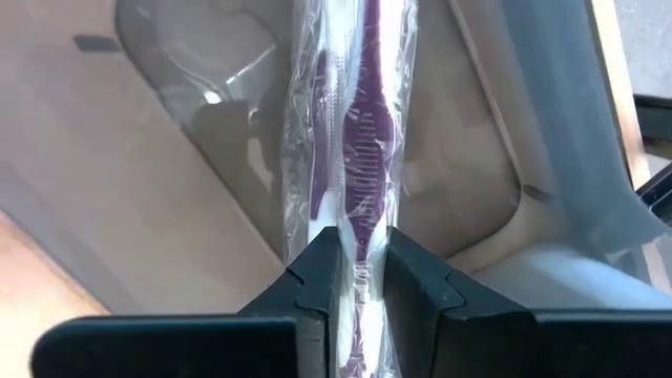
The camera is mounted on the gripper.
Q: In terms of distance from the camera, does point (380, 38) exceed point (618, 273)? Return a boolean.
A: false
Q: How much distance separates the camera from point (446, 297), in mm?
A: 64
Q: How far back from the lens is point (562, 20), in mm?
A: 117
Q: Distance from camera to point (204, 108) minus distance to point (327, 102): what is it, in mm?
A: 34
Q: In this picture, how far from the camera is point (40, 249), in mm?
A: 157
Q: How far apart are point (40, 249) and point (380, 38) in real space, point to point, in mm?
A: 177
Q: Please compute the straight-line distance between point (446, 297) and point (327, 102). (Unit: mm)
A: 70
